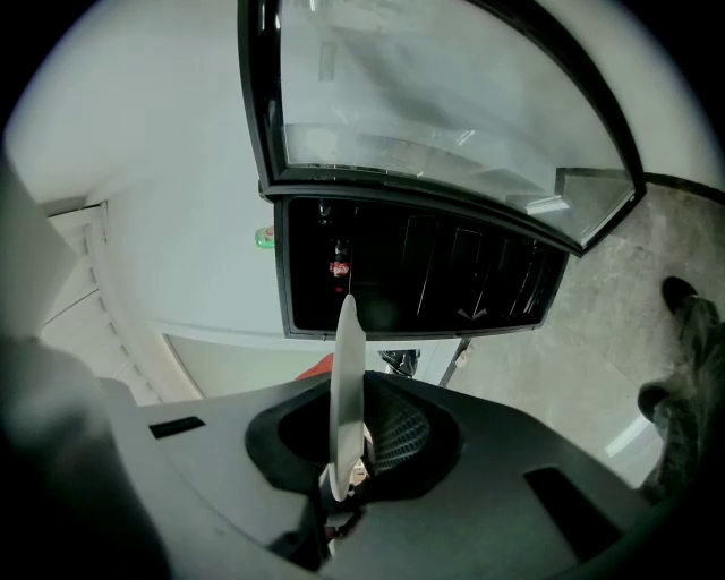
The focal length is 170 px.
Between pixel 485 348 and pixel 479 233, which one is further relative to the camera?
pixel 485 348

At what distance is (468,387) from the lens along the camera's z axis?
1062 mm

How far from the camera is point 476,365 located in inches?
40.19

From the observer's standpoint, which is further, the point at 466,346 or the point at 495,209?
the point at 466,346

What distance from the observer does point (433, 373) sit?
3.895 feet

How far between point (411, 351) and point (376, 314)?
69.5 centimetres

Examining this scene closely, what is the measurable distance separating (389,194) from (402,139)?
0.329ft

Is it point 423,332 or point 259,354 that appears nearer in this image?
point 423,332

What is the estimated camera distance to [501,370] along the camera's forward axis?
813mm

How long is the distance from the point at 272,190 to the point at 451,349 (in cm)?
130.9

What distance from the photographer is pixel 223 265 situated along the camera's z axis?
2.396 feet

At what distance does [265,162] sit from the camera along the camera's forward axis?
0.728ft

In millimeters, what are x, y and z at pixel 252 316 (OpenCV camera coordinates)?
(-621, 156, 873)

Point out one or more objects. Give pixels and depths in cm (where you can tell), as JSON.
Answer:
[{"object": "dark bottle", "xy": [339, 267], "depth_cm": 49.3}, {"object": "plate", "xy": [343, 381]}]

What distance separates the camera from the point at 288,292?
16.23 inches

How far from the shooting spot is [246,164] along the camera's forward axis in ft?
1.804

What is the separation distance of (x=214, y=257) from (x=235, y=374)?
1.155 meters

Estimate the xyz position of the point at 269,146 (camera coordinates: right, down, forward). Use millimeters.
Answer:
(-147, -228, 206)
